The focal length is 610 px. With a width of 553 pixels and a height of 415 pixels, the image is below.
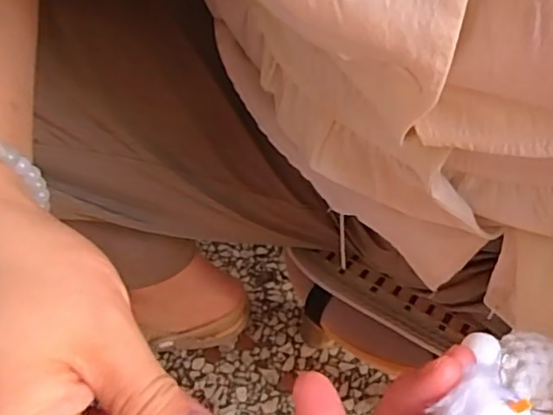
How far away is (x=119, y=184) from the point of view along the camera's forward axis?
36.9 centimetres

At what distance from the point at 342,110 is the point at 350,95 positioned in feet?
0.036

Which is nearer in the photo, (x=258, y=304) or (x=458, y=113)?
(x=458, y=113)

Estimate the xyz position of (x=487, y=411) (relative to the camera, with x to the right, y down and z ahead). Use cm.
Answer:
(5.9, 5.7, 16.4)

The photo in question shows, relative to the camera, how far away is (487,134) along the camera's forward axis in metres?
0.197

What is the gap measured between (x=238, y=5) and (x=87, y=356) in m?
0.190

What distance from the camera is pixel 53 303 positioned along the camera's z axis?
0.173 metres

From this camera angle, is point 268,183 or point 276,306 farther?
point 276,306

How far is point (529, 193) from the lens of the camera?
235 mm

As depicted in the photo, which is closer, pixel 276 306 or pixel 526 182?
pixel 526 182

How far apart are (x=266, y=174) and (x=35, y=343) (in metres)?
0.212

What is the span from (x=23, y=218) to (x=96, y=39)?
0.167 metres

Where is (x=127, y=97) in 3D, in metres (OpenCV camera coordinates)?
(-0.079, -0.058, 0.334)

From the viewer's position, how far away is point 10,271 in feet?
0.568

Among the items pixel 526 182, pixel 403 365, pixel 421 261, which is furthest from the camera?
pixel 403 365

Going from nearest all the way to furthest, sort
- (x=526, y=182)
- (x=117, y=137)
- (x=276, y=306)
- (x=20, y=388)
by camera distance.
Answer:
(x=20, y=388) < (x=526, y=182) < (x=117, y=137) < (x=276, y=306)

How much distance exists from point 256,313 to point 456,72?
1.582 feet

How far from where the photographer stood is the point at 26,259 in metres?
0.176

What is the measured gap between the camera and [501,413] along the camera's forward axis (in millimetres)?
165

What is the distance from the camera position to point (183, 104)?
0.340 meters

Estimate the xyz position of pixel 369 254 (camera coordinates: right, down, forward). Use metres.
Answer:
(0.059, 0.030, 0.382)

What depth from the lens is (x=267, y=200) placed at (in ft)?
1.218

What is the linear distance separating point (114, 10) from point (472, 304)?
0.263 metres
